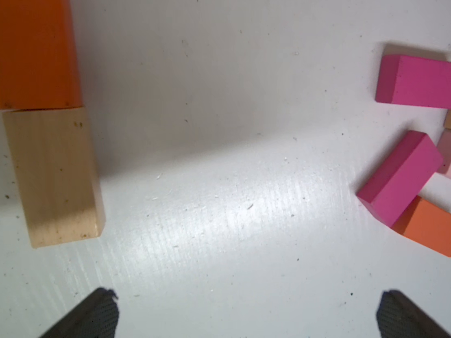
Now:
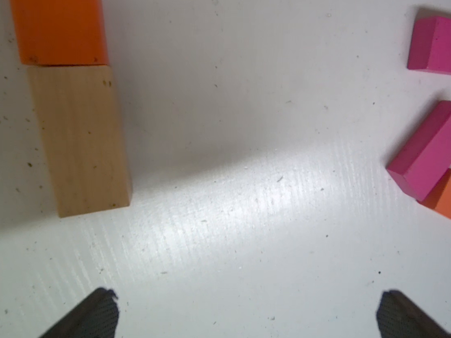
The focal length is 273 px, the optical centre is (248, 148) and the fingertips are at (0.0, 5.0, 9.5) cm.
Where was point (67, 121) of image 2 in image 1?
[40, 160]
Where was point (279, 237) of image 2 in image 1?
[250, 261]
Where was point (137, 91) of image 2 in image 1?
[109, 127]
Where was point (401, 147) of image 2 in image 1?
[371, 175]
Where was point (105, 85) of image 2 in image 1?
[76, 126]
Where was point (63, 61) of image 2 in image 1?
[36, 105]
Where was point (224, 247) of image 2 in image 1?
[195, 271]
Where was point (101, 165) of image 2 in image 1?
[72, 199]
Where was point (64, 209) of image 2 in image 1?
[37, 240]
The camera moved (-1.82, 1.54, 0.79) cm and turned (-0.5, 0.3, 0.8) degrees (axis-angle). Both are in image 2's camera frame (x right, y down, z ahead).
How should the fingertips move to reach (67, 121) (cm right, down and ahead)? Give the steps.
Match in image 1: (40, 160)
Lens distortion: small, but non-square pixels can throw off triangulation
Depth ≈ 11.1 cm
Right of the camera = (x - centre x) · depth / focal length = (67 - 248) · 11.1 / 273 = -7.4 cm
Down from the camera = (y - centre y) · depth / focal length = (121 - 148) · 11.1 / 273 = -1.1 cm
Offset = (right, down, depth) - fingertips = (-7.4, -1.1, 11.1) - (0.0, 5.0, 9.5) = (-7.4, -6.1, 1.6) cm
Between the fingers? no
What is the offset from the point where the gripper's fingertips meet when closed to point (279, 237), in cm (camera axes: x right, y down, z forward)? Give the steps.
Match in image 1: (250, 261)
Lens distortion: small
Corrected for the turn = (250, 261) rotated by (0.5, -0.3, -0.8) degrees = (250, 258)
Disparity in x = 250 - 279 = -29 px
Pixels from centre = 250 - 248 = 2 px
Depth = (focal length · move right - pixels from centre · move ahead) / disparity = (273 · (-1.82) - 2 · 0.79) / (-29) = (-496.86 - 1.58) / (-29) = -498.44 / (-29) = 17.2 cm
Right of the camera ≈ 1.9 cm
Down from the camera ≈ 5.3 cm
Offset = (right, down, depth) - fingertips = (1.9, 5.3, 17.2) - (0.0, 5.0, 9.5) = (1.9, 0.3, 7.7) cm
Between the fingers? no
